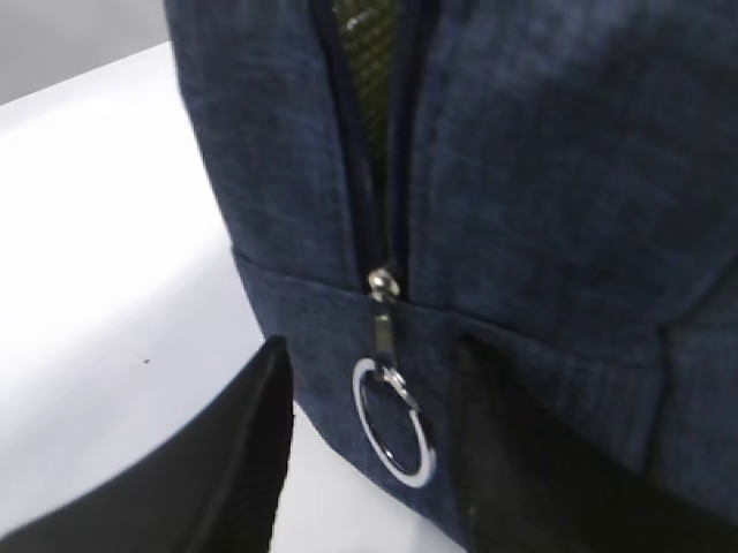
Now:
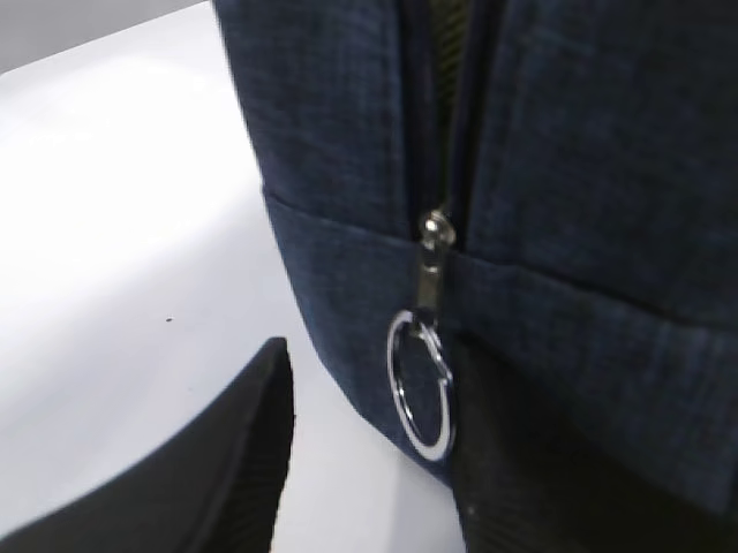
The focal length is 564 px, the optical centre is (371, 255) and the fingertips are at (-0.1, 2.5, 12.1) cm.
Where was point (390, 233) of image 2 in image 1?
[344, 287]
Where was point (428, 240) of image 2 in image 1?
[376, 292]
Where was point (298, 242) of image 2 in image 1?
[265, 295]
